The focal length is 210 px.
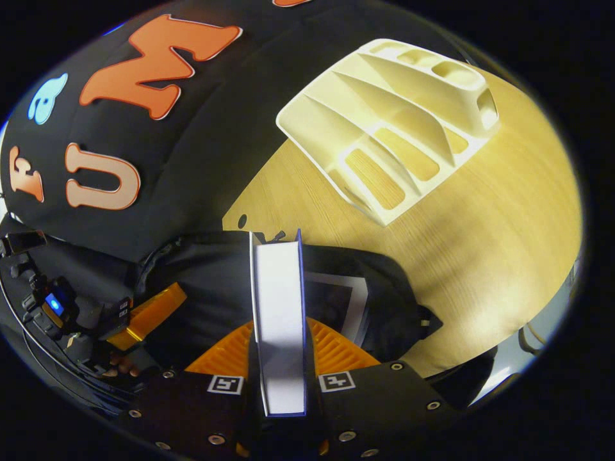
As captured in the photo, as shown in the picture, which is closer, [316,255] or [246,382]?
[246,382]

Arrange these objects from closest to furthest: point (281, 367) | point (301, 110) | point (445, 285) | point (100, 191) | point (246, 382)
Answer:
point (246, 382), point (281, 367), point (445, 285), point (301, 110), point (100, 191)

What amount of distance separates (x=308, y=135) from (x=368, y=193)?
16.6 centimetres

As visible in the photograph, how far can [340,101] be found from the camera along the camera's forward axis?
317mm

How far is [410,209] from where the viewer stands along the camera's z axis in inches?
12.28

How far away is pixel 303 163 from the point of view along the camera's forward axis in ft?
1.765

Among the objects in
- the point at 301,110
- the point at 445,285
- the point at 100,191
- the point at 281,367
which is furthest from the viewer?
the point at 100,191

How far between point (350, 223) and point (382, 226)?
67 millimetres

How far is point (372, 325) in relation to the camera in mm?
267

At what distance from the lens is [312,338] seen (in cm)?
11.2

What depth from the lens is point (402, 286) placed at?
0.274m

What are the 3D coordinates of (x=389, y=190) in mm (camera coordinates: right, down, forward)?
(148, -80, 341)

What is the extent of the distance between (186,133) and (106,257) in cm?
75.8

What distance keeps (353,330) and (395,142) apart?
386 millimetres

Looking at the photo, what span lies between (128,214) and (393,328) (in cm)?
85.2

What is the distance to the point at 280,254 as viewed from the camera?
0.452 ft

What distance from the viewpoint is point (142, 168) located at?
1.419 ft

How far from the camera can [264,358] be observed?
0.110 metres

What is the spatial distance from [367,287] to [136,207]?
0.752 metres

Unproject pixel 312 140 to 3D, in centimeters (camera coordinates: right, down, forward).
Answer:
(1.7, -19.8, 36.9)

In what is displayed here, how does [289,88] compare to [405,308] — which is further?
[289,88]

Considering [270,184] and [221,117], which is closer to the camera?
[221,117]

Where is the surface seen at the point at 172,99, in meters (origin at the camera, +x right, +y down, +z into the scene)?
(-0.299, -0.366, 0.316)
